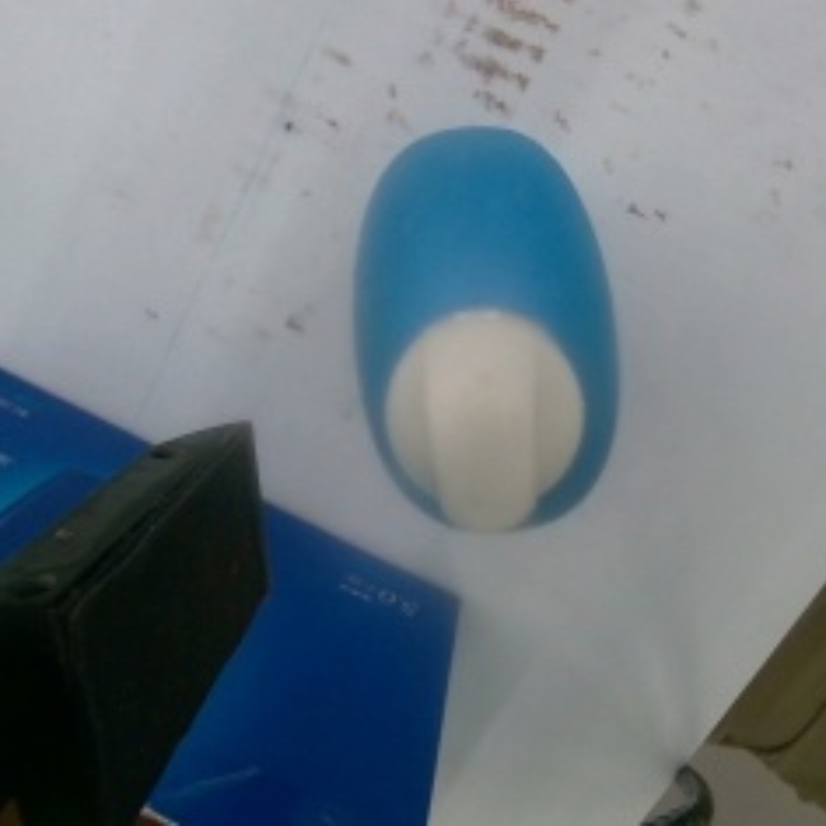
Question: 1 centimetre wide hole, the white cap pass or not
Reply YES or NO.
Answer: NO

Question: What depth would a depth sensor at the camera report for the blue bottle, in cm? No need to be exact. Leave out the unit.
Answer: 13

